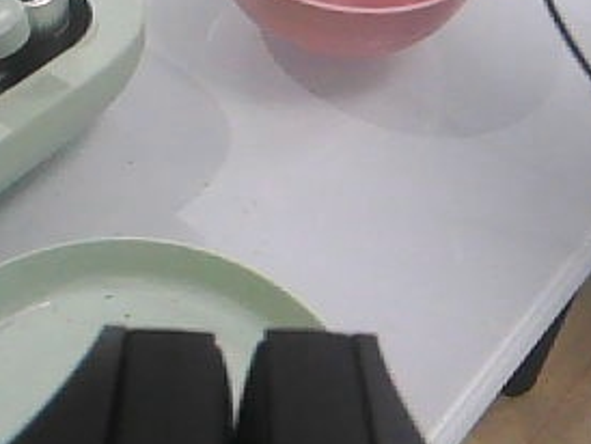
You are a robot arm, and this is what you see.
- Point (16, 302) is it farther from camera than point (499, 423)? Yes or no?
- no
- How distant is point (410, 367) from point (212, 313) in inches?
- 3.1 in
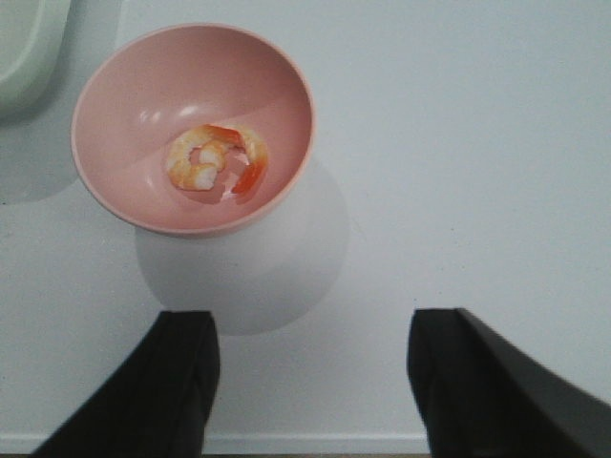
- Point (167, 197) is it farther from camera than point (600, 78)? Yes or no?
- no
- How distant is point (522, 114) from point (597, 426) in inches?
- 12.4 in
